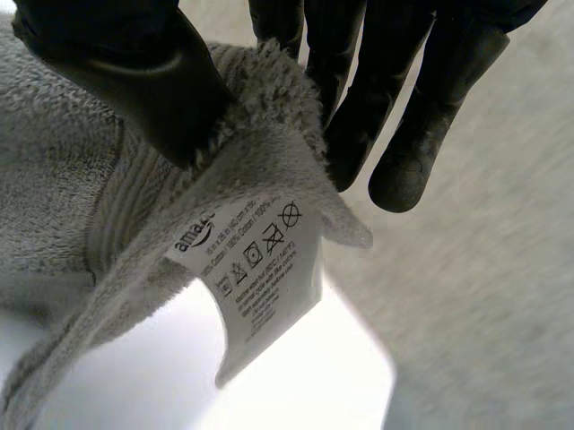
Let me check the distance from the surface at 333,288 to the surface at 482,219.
330 mm.
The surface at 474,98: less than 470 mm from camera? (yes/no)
No.
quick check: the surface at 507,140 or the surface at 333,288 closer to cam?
The surface at 507,140.
